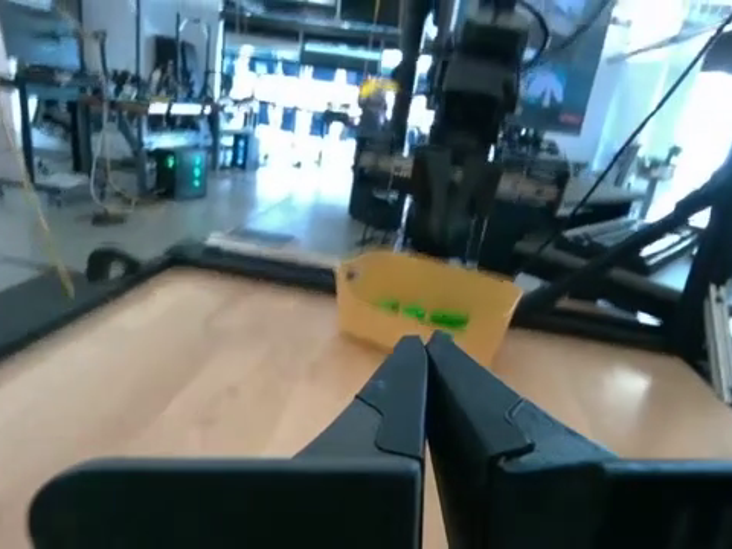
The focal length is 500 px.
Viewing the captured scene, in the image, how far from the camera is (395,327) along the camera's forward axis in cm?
54.0

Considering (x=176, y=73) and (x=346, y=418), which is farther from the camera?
(x=176, y=73)

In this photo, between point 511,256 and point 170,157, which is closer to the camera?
point 511,256

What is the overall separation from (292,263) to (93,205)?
4.14m

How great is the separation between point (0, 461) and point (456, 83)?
1.430 feet

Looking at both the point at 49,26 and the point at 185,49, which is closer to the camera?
the point at 49,26

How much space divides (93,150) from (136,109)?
0.56m

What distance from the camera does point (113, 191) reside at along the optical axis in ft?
14.94

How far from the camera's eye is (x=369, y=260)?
25.83 inches

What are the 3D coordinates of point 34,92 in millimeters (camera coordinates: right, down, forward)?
(-2661, -1462, 3975)

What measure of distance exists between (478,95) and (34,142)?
5363mm

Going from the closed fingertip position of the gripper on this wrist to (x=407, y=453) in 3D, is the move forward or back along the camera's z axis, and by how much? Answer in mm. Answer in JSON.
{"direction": "back", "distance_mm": 50}

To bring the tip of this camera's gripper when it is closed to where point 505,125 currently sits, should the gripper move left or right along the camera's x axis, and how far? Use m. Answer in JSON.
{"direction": "right", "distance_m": 0.106}

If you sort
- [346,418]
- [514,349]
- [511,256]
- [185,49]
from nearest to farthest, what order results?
[346,418] → [514,349] → [511,256] → [185,49]

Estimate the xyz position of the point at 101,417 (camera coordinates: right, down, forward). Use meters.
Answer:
(-0.213, 0.115, 0.396)

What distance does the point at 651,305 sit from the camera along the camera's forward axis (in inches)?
28.97

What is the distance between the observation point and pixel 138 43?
4.47 metres

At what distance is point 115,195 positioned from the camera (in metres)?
4.53

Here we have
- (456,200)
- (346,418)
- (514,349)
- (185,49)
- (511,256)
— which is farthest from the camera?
(185,49)

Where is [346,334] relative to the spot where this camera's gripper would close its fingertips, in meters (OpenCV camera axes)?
(-0.034, 0.052, 0.486)

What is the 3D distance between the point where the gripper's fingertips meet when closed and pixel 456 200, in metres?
0.32

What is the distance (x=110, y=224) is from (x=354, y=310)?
3.75 meters

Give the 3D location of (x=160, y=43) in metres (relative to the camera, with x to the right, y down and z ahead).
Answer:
(-1.902, -2.143, 4.598)

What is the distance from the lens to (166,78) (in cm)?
470.2

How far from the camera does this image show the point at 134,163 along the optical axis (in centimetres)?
472.0

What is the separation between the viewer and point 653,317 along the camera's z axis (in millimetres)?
737

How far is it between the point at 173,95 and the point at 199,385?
4.93 meters
